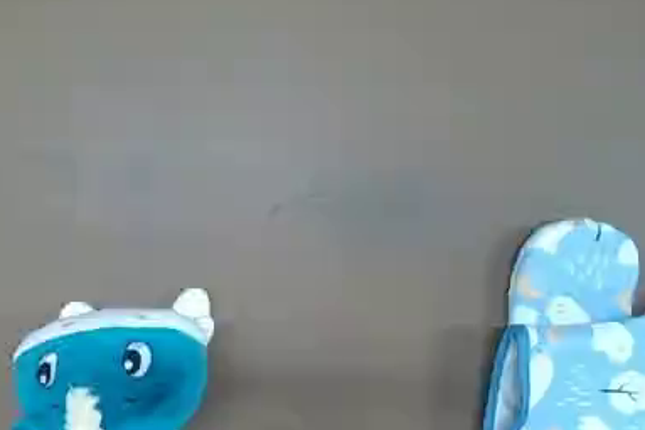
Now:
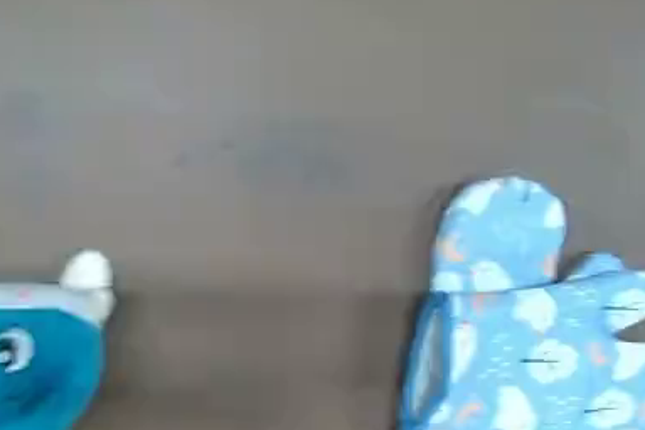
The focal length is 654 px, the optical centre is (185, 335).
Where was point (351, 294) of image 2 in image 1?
[431, 328]
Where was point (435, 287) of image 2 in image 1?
[512, 321]
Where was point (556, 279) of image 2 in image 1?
[634, 313]
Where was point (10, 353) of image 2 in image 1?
[133, 362]
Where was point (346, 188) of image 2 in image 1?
[424, 231]
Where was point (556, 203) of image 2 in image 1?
[628, 241]
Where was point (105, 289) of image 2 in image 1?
[208, 320]
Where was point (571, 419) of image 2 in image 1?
out of view
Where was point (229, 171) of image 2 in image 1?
[317, 218]
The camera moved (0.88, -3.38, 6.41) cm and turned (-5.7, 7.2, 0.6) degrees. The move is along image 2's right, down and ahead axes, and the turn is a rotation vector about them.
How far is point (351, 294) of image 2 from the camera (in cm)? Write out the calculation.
In image 1: (431, 328)
Lens distortion: small
Without the rotation = (431, 328) rotated by (5.7, -7.2, -0.6) degrees = (342, 262)
Parallax in y = 262 − 294 = -32 px
Pixels from centre = 262 − 335 = -73 px
Depth = (focal length × move down − pixels from centre × move ahead) ÷ parallax = (654 × (-3.38) − (-73) × 6.41) ÷ (-32) = (-2210.52 − (-467.93)) ÷ (-32) = -1742.59 ÷ (-32) = 54.5 cm
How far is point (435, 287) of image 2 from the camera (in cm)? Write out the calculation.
In image 1: (512, 321)
Lens distortion: small
Without the rotation = (512, 321) rotated by (5.7, -7.2, -0.6) degrees = (416, 255)
Parallax in y = 255 − 287 = -32 px
Pixels from centre = 255 − 335 = -80 px
Depth = (focal length × move down − pixels from centre × move ahead) ÷ parallax = (654 × (-3.38) − (-80) × 6.41) ÷ (-32) = (-2210.52 − (-512.8)) ÷ (-32) = -1697.72 ÷ (-32) = 53.1 cm
